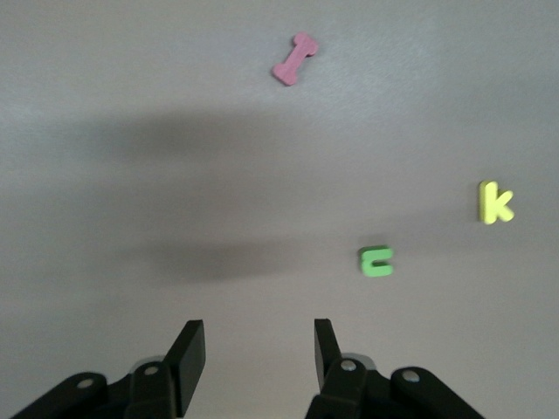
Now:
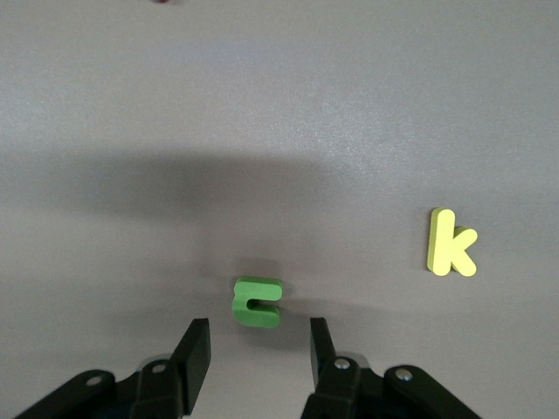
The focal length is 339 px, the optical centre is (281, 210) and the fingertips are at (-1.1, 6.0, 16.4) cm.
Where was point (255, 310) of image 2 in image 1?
[376, 266]
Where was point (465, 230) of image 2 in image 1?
[505, 192]
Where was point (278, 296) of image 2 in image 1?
[390, 255]
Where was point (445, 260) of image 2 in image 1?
[492, 214]
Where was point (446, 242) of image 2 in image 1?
[492, 202]
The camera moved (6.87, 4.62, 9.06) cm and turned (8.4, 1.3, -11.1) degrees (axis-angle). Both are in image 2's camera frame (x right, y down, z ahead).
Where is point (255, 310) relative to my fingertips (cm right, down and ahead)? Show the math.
In image 1: (376, 266)
Lens distortion: small
With the camera's turn undone = (376, 266) rotated by (-8.4, -1.3, 11.1) degrees = (354, 335)
Shift in x = 354 - 255 = 99 px
Pixels from centre = 354 - 281 = 73 px
Depth = (focal length * move right - pixels from centre * move ahead) / shift = (339 * 6.87 - 73 * 9.06) / 99 = (2328.93 - 661.38) / 99 = 1667.55 / 99 = 16.8 cm
Right of the camera = (x - centre x) * depth / focal length = (255 - 281) * 16.8 / 339 = -1.3 cm
Down from the camera = (y - centre y) * depth / focal length = (310 - 210) * 16.8 / 339 = 5.0 cm
From the fingertips = (right, down, depth) - fingertips = (-1.3, 5.0, 16.8) - (-1.1, 6.0, 16.4) = (-0.2, -1.0, 0.4) cm
If I closed now, would that point be between the fingertips? maybe
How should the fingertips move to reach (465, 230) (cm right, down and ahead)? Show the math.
In image 1: (505, 192)
Lens distortion: small
With the camera's turn undone = (505, 192) rotated by (-8.4, -1.3, 11.1) degrees = (491, 284)
Shift in y = 284 - 230 = 54 px
Pixels from centre = 284 - 210 = 74 px
Depth = (focal length * move down - pixels from centre * move ahead) / shift = (339 * 4.62 - 74 * 9.06) / 54 = (1566.18 - 670.44) / 54 = 895.74 / 54 = 16.6 cm
Right of the camera = (x - centre x) * depth / focal length = (465 - 281) * 16.6 / 339 = 9.0 cm
Down from the camera = (y - centre y) * depth / focal length = (230 - 210) * 16.6 / 339 = 1.0 cm
From the fingertips = (right, down, depth) - fingertips = (9.0, 1.0, 16.6) - (-1.1, 6.0, 16.4) = (10.1, -5.0, 0.2) cm
If I closed now, would that point be between the fingertips? no
